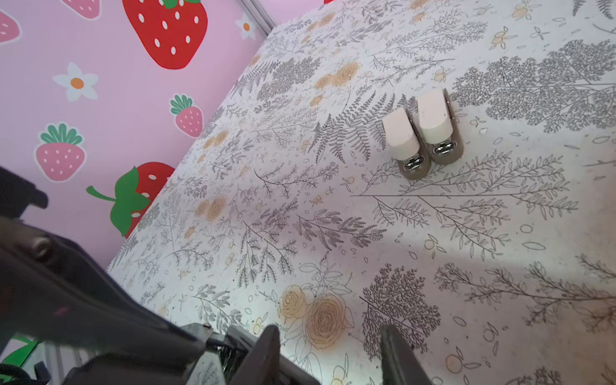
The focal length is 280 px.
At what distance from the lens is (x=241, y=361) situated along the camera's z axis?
0.108 meters

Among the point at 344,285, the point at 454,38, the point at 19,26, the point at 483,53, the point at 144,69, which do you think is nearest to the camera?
the point at 344,285

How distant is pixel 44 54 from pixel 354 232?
61.9cm

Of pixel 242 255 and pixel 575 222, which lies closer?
pixel 575 222

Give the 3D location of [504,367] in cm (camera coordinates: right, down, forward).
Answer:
(10.7, 8.9, 14.9)

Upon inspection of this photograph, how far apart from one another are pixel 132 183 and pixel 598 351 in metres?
0.722

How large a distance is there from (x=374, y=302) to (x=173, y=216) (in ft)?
1.343

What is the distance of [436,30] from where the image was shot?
1.077 feet

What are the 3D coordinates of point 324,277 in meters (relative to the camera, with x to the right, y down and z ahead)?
(0.015, 0.070, 0.252)

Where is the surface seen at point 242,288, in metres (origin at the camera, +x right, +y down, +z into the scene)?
(-0.067, 0.094, 0.310)

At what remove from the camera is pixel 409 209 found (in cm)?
23.3

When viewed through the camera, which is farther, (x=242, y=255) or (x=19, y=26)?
(x=19, y=26)

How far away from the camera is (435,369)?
16.9 cm

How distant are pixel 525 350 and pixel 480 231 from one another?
6.9 centimetres

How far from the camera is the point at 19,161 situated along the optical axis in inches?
20.52

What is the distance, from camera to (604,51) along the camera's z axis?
0.193m

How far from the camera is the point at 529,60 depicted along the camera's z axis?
22.9 cm

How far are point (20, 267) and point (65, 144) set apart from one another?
0.619 m

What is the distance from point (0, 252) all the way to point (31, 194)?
0.201 feet

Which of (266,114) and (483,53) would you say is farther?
(266,114)

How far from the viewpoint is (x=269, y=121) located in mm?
476

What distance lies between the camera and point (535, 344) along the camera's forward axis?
0.476ft

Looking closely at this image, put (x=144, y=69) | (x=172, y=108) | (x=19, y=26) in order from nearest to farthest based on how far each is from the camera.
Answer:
(x=19, y=26), (x=144, y=69), (x=172, y=108)
